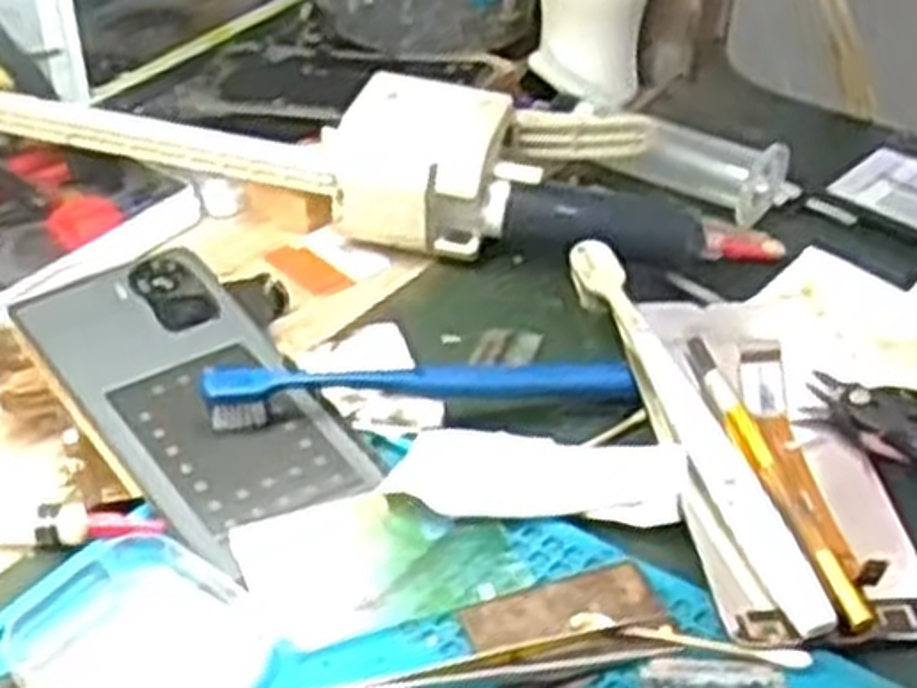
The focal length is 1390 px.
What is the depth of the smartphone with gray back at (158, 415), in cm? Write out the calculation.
Opposite edges: (8, 308), (239, 574)
Physical size ≈ 12.5 cm
Size in the image = √((239 - 8)² + (574 - 308)²) = 352 px
Distance = focal length × physical size / size in the image = 1390 × 12.5 / 352 = 49.4 cm
